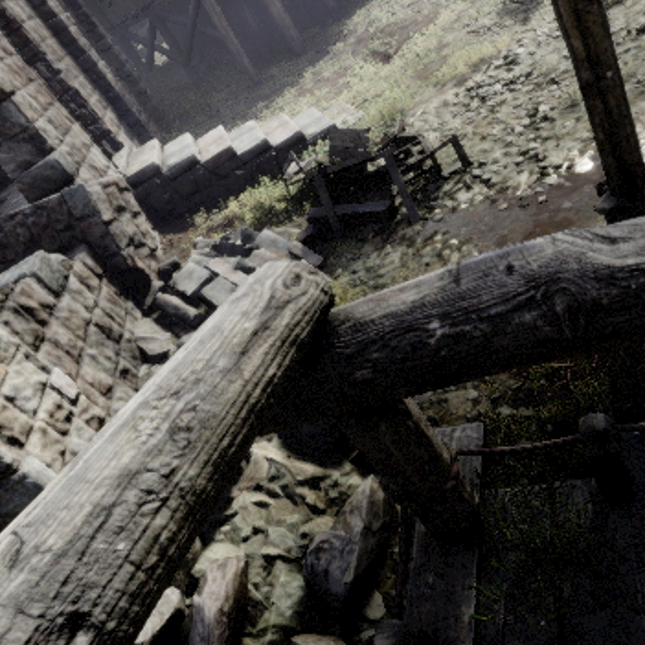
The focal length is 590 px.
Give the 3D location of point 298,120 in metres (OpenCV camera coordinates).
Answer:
(-0.53, -5.06, 14.68)

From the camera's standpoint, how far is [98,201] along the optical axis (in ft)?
28.2

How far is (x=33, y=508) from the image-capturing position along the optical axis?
4.91 feet

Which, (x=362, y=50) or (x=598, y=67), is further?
(x=362, y=50)

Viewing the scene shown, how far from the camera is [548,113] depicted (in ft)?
28.6

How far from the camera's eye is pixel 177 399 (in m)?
1.83

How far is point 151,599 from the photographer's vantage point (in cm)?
149

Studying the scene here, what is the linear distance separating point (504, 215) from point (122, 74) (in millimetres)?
17390

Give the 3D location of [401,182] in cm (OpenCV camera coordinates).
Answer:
(121, -209, 863)

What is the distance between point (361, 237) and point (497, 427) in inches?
181

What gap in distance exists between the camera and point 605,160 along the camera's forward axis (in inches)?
167

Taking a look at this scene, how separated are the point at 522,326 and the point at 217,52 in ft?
91.8

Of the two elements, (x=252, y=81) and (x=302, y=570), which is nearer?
(x=302, y=570)

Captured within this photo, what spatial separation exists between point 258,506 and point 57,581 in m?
4.14

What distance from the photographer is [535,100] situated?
9261 millimetres

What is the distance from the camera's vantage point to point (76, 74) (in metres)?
14.8

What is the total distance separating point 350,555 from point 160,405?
3233 mm

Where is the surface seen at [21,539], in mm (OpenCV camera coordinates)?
(-662, 482, 1421)

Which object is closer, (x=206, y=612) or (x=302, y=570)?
(x=206, y=612)

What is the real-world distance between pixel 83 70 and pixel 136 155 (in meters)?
3.71

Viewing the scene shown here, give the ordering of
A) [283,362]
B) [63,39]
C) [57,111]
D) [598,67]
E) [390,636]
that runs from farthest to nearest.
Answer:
1. [63,39]
2. [57,111]
3. [598,67]
4. [390,636]
5. [283,362]

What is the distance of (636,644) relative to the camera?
3.22 m

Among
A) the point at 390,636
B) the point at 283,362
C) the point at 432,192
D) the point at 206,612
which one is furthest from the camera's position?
the point at 432,192
